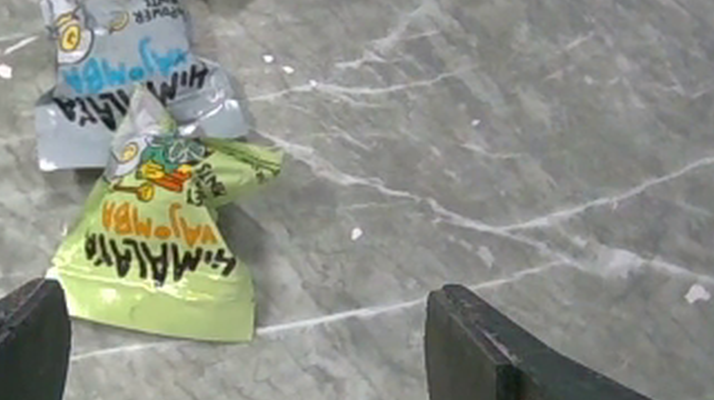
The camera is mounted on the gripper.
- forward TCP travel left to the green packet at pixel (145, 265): 11.9 centimeters
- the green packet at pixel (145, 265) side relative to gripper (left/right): left
